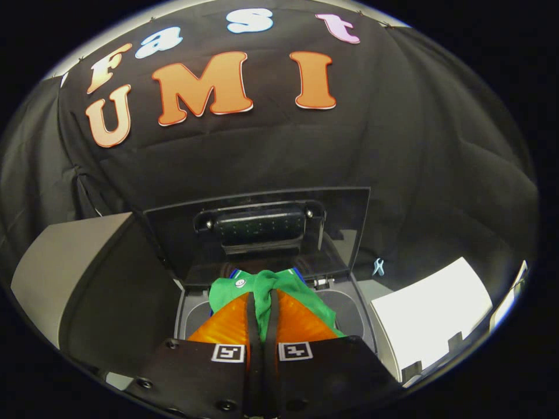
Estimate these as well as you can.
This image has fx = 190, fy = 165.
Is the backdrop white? No, the backdrop is black.
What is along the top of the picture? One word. Letters
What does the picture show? A fisheye view shows a gripper with orange fingers at a green cloth in an open dark case, in front of a black backdrop with colourful letters.
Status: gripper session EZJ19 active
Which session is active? The active session is EZJ19.
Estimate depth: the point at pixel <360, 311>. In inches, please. Approximately 12.2 in
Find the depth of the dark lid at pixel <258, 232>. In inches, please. Approximately 11.9 in
